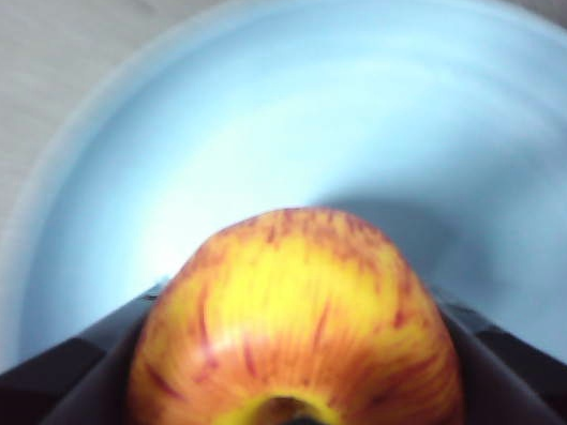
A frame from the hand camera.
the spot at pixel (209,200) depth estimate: 0.163 m
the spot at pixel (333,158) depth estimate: 0.156 m
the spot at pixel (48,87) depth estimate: 0.182 m
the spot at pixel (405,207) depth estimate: 0.150 m
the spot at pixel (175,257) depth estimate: 0.163 m
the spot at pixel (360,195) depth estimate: 0.153 m
